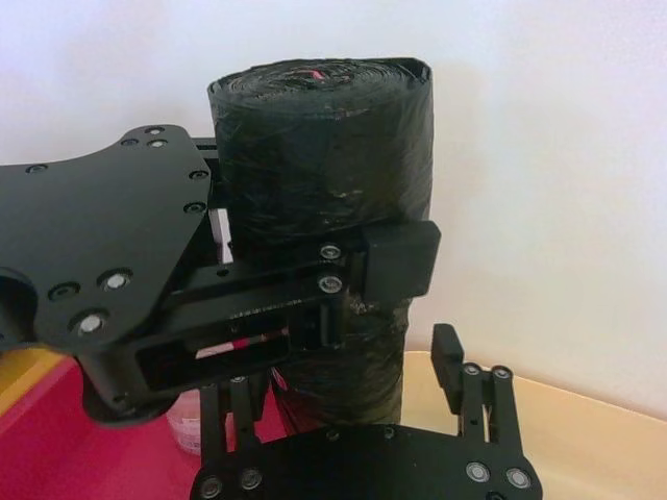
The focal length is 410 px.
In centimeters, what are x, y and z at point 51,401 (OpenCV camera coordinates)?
(-17.3, 9.3, 24.8)

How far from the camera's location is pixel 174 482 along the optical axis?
274 millimetres

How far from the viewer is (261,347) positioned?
0.09 meters

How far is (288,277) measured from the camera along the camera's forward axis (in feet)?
0.30

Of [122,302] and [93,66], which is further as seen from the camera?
[93,66]

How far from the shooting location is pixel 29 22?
0.27m

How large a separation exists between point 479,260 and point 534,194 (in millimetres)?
54

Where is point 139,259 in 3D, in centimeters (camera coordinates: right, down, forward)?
(-3.7, 0.2, 7.8)

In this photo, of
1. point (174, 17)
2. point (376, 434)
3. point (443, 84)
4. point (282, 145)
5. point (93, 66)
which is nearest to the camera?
point (282, 145)

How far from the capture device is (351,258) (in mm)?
95

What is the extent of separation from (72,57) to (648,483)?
1.602 feet

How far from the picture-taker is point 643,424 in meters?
0.26

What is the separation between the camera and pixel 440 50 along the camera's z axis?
0.20 meters

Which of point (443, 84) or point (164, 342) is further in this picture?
point (443, 84)

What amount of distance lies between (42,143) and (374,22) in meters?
0.29

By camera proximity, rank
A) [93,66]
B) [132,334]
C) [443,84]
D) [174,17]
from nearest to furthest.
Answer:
[132,334]
[443,84]
[174,17]
[93,66]

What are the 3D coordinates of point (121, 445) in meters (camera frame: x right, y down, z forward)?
(-0.152, 0.139, 0.289)

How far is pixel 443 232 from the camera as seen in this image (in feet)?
0.84

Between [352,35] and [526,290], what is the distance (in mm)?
184

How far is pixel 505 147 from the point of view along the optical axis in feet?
0.71

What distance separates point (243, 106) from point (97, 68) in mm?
252

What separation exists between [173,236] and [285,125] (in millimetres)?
32

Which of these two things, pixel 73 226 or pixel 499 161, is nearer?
pixel 73 226
